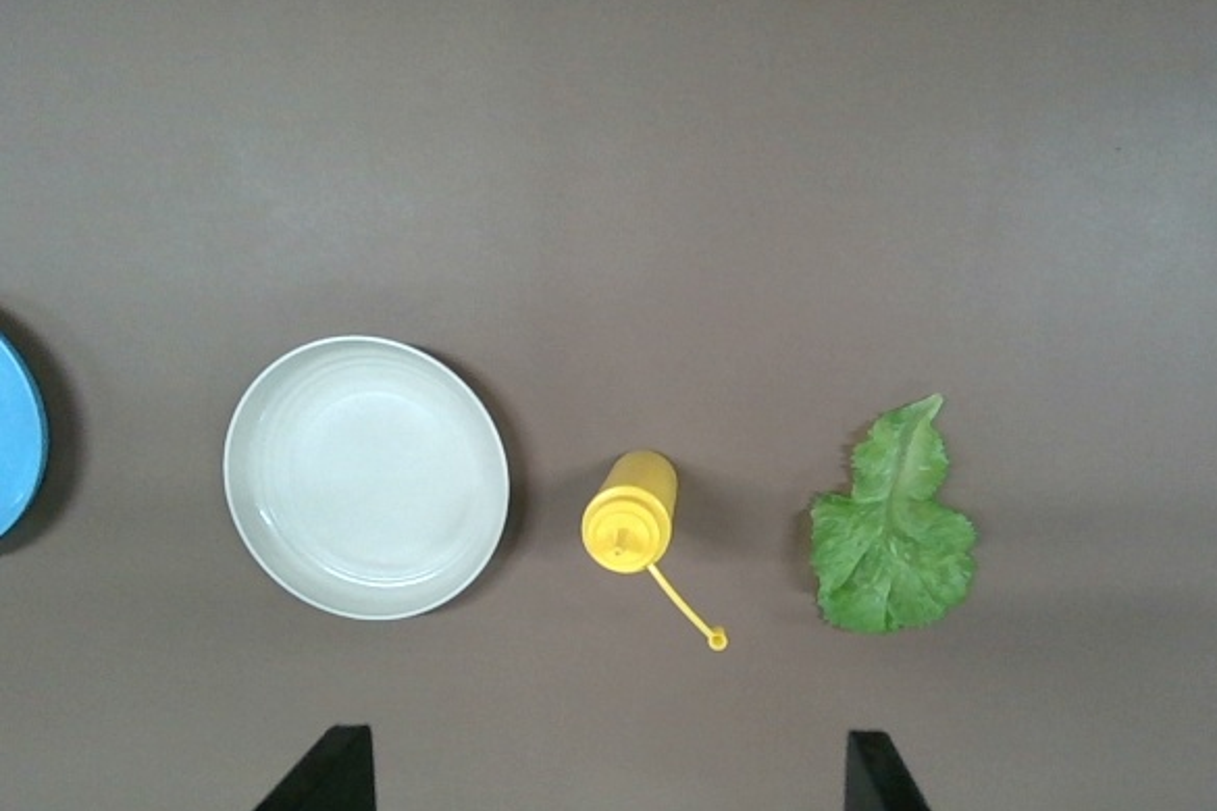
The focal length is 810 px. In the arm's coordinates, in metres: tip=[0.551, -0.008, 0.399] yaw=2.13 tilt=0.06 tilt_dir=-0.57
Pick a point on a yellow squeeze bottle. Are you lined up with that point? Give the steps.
Yellow squeeze bottle: pixel (631, 514)
Going straight down, the gripper lands at: (680, 461)
Offset right in the picture ≈ -0.020 m
Offset up in the picture ≈ -0.006 m
Picture right, in the arm's axes = (cos(yaw), sin(yaw)) = (cos(2.13), sin(2.13)) = (-0.531, 0.848)
Picture up, in the arm's axes = (-sin(yaw), cos(yaw)) = (-0.848, -0.531)
Move = offset right · picture right + offset up · picture up = -0.020 · (-0.531, 0.848) + (-0.006) · (-0.848, -0.531) = (0.016, -0.014) m
Goal = tip + move = (0.551, -0.008) + (0.016, -0.014) = (0.567, -0.022) m
Length of the move = √(0.016² + (-0.014)²) = 0.021 m
Lined up (within 0.02 m)? 0.021 ≥ 0.02, so no
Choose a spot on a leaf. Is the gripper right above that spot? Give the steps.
Leaf: pixel (895, 566)
Going straight down, the gripper lands at: (680, 461)
Offset right in the picture ≈ 0.147 m
Offset up in the picture ≈ -0.072 m
Picture right, in the arm's axes = (cos(yaw), sin(yaw)) = (cos(2.13), sin(2.13)) = (-0.531, 0.848)
Picture up, in the arm's axes = (-sin(yaw), cos(yaw)) = (-0.848, -0.531)
Move = offset right · picture right + offset up · picture up = 0.147 · (-0.531, 0.848) + (-0.072) · (-0.848, -0.531) = (-0.017, 0.163) m
Goal = tip + move = (0.551, -0.008) + (-0.017, 0.163) = (0.534, 0.155) m
Length of the move = √((-0.017)² + 0.163²) = 0.164 m
Lined up (within 0.02 m)? 0.164 ≥ 0.02, so no
